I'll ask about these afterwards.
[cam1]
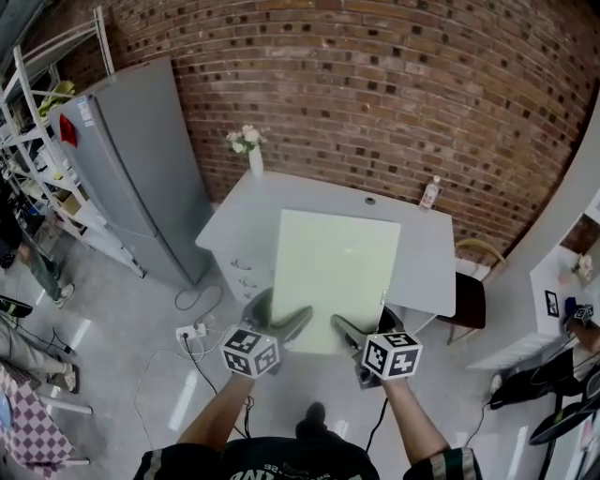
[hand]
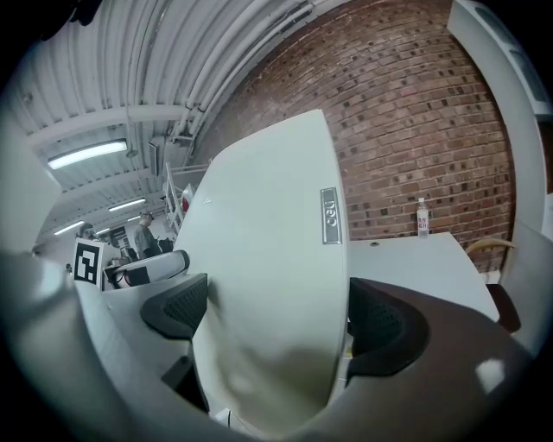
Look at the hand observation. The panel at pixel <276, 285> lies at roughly 7.3 centimetres from the camera.
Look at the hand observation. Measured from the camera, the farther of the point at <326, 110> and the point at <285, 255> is the point at <326, 110>.
